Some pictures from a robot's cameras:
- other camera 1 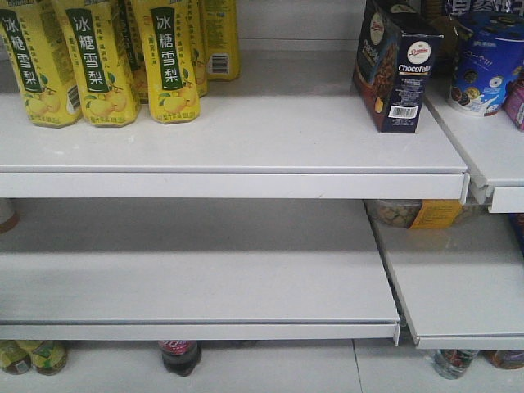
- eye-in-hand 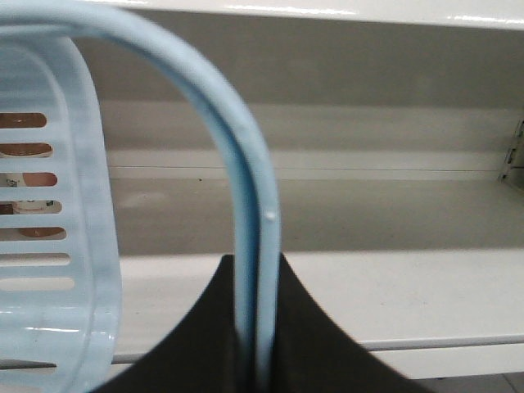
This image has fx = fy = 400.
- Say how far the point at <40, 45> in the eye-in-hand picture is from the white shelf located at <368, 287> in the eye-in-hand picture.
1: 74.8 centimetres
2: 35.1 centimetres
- 2
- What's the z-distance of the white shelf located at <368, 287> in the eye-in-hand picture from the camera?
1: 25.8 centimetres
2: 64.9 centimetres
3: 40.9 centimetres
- 3
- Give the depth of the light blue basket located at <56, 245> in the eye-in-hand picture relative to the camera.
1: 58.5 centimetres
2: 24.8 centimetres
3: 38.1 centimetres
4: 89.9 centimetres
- 2
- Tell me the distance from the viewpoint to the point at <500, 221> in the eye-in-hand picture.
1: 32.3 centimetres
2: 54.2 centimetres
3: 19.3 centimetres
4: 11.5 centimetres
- 2
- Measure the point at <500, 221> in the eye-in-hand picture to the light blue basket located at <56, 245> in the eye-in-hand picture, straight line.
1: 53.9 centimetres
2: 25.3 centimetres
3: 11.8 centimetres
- 1
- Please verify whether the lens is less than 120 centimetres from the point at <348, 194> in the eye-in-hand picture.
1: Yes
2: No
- 1
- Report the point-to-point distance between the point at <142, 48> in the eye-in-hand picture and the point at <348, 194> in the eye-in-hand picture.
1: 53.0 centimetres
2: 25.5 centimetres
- 1
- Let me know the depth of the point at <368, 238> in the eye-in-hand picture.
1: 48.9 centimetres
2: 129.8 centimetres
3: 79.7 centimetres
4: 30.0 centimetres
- 1
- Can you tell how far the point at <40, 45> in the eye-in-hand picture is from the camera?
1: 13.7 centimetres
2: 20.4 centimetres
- 2
